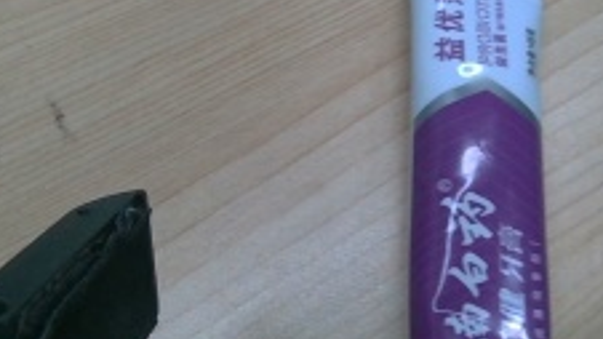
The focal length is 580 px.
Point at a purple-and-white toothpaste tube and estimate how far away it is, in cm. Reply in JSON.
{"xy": [476, 252], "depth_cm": 13.7}
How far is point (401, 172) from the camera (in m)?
0.167
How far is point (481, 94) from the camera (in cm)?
15.3
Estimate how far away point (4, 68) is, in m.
0.183
